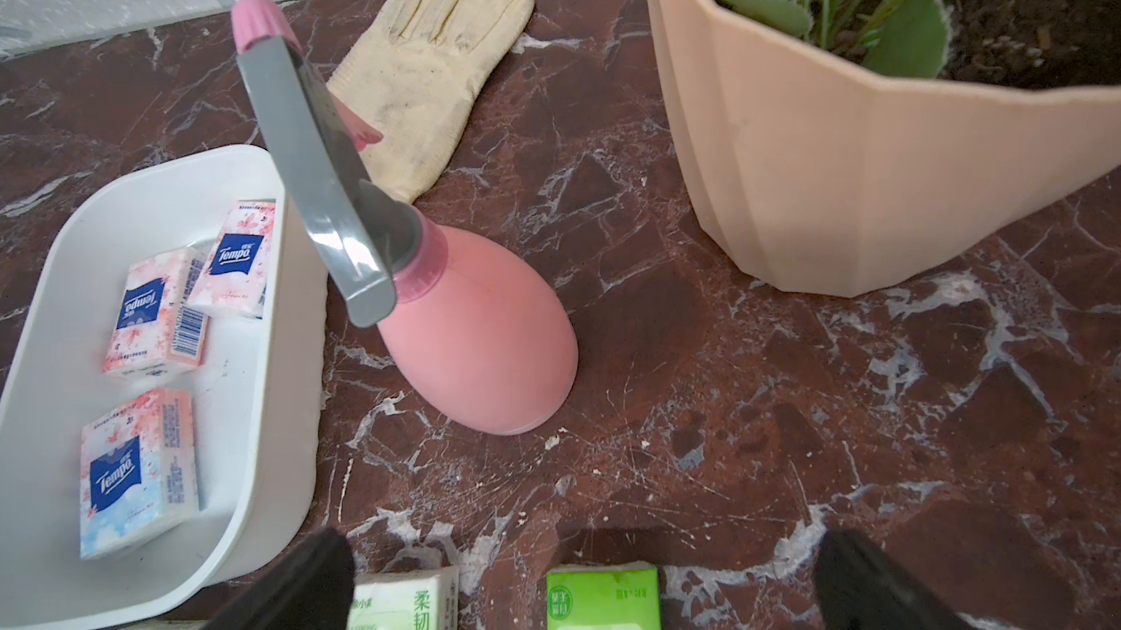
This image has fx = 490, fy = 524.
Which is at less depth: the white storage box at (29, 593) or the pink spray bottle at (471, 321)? the pink spray bottle
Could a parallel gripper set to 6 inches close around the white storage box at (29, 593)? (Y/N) N
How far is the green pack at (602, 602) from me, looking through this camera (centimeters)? approximately 22.1 centimeters
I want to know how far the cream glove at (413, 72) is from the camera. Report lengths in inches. approximately 15.9 inches
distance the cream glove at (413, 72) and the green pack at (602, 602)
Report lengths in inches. approximately 14.7 inches
